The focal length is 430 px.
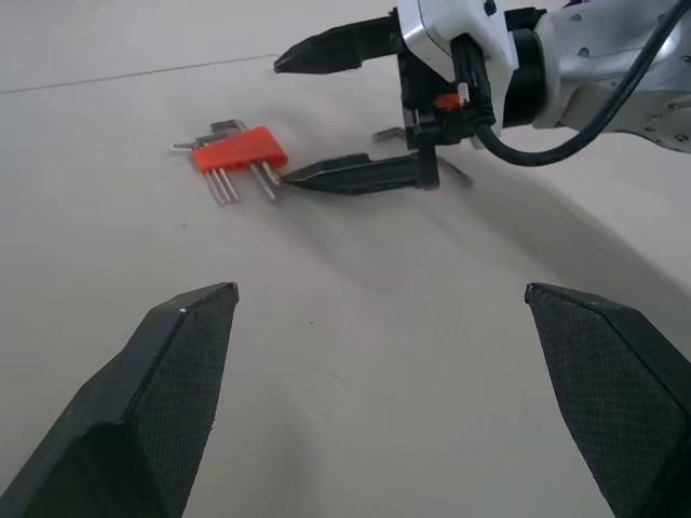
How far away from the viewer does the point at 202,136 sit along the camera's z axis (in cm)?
25.5

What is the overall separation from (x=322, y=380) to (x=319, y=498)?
42mm

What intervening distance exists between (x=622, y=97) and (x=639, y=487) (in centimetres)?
16.4

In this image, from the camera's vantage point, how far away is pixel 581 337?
0.08m

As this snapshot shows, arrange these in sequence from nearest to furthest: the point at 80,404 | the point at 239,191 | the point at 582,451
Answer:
the point at 80,404
the point at 582,451
the point at 239,191

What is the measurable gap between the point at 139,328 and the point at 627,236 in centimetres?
29.6

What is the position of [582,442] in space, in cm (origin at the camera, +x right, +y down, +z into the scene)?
(4.5, 3.4, 7.9)

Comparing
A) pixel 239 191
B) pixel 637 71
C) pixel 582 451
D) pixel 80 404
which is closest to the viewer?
pixel 80 404

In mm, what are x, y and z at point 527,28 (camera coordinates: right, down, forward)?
(94, -120, 217)

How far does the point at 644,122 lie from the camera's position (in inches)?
8.19

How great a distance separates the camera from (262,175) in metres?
0.24

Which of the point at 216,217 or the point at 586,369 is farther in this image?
the point at 216,217

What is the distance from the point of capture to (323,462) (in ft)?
0.44

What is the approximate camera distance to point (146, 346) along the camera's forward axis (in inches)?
2.63

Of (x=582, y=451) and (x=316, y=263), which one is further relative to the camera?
(x=316, y=263)

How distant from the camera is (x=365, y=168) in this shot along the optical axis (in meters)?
0.22

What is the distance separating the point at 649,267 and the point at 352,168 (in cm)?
19.1

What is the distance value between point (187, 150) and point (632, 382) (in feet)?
0.78

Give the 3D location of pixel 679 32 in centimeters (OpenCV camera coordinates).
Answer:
(14.5, -9.9, 18.2)

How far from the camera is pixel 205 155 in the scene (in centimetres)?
23.9

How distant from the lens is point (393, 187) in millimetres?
224

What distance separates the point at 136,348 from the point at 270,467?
76 millimetres

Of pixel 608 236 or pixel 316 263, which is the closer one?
pixel 316 263
